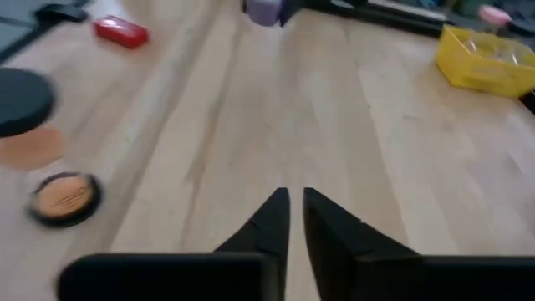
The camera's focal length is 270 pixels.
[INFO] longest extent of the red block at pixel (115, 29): 6.7 centimeters
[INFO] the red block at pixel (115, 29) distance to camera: 34.3 centimeters
